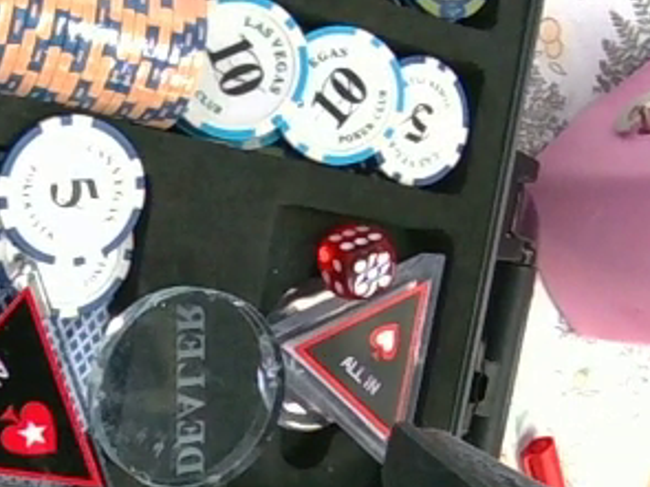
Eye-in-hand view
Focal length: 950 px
Along the optical axis, the point at (x=523, y=300) is offset behind the point at (x=89, y=206) by 12.9 centimetres.
Of the two, the point at (x=192, y=428) and the point at (x=428, y=336), the one nearest the camera is the point at (x=192, y=428).
The distance from the camera to the point at (x=338, y=243) is 29.4 centimetres.
